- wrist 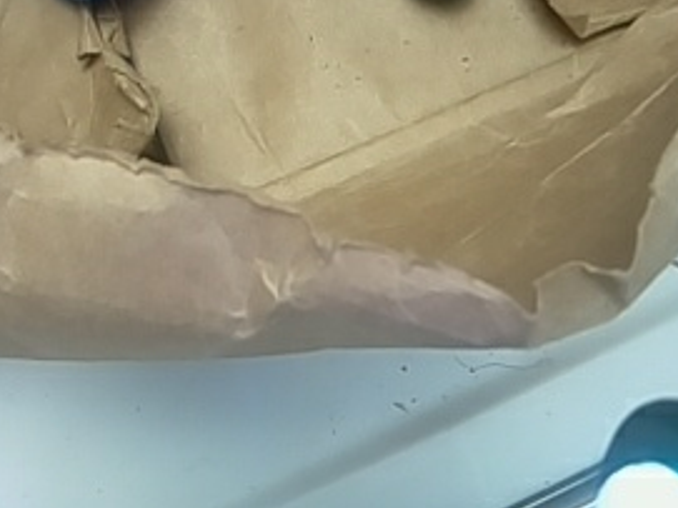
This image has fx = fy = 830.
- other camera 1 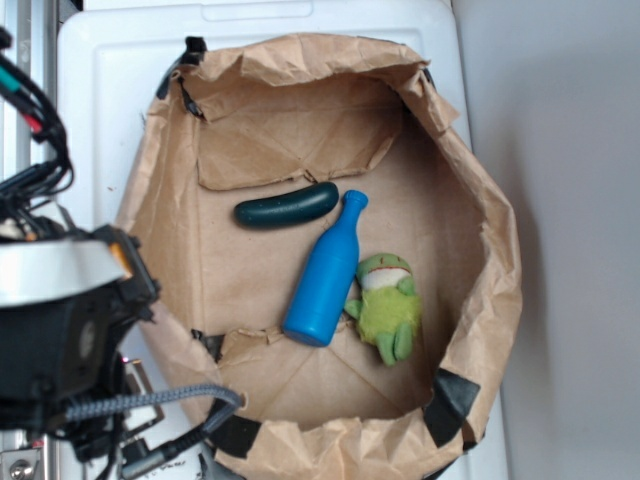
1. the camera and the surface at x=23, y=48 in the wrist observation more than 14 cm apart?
yep
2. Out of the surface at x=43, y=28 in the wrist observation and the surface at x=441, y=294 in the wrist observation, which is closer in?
the surface at x=441, y=294 in the wrist observation
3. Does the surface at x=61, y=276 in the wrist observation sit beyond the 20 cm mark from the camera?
nope
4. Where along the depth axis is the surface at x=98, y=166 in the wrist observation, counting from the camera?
8.0 cm
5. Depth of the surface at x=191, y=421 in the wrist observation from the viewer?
20.2 cm
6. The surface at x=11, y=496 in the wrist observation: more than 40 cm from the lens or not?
nope
